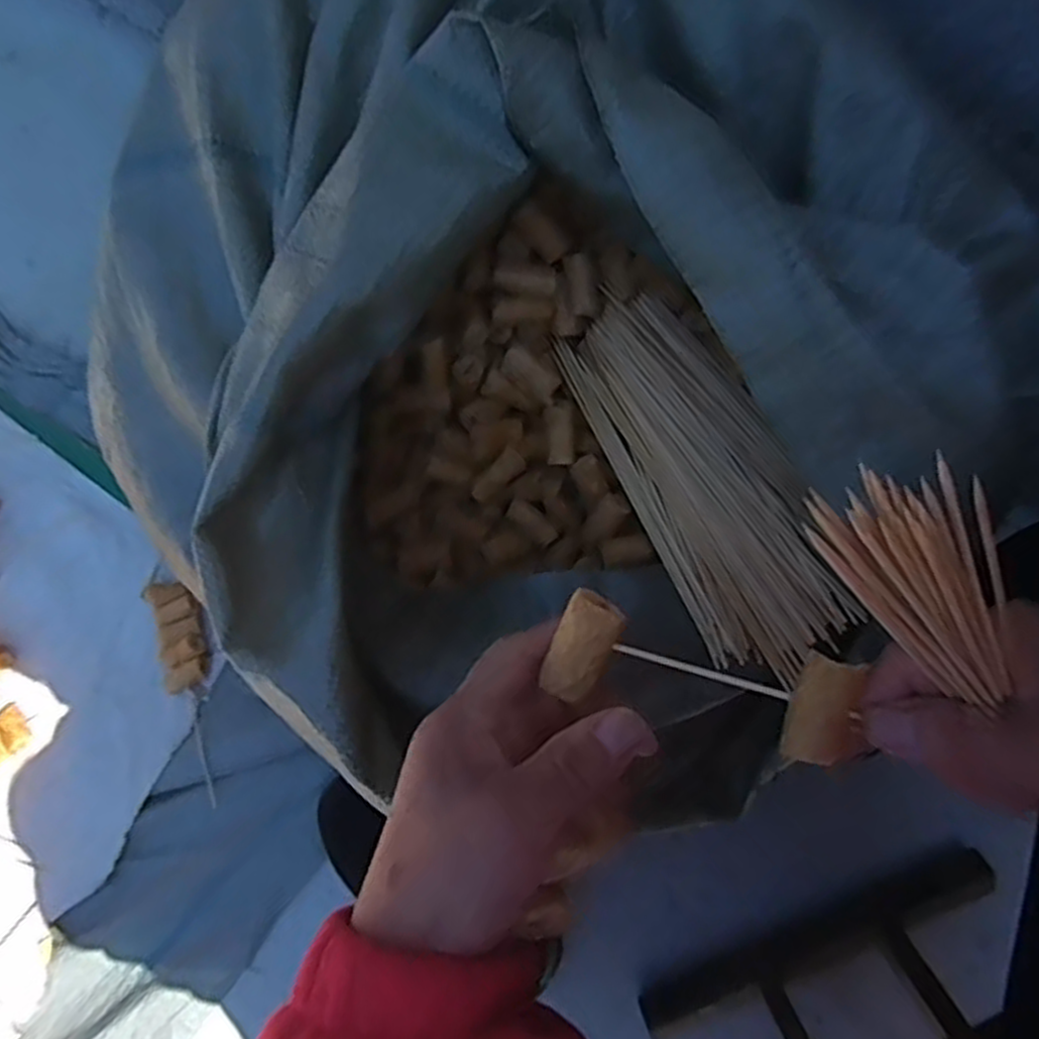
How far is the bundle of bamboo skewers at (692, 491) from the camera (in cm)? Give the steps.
Edge pixels: (611, 298), (802, 665)
Actual size ≈ 25.5 cm
Apparent size = √((802 − 611)² + (665 − 298)²) = 414 px
Focal length ≈ 790 px
Distance from the camera = focal length × actual size / apparent size = 790 × 25.5 / 414 = 48.7 cm
